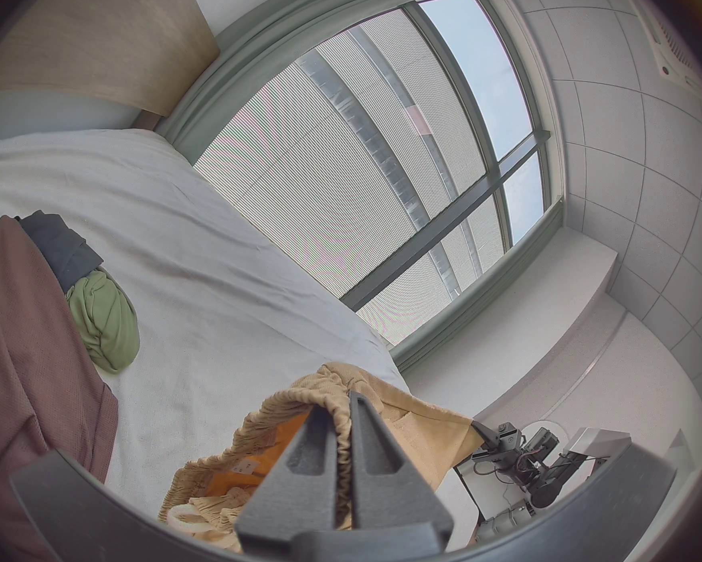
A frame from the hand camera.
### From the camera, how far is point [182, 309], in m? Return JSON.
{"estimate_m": 0.30}

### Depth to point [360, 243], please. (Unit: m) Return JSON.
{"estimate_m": 1.43}

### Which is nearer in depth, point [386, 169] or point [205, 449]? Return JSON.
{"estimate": "point [205, 449]"}

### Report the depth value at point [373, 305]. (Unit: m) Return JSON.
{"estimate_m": 1.61}

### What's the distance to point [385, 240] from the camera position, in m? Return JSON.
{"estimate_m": 1.48}

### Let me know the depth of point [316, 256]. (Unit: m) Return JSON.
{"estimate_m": 1.36}

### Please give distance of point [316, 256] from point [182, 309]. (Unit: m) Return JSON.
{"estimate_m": 1.08}

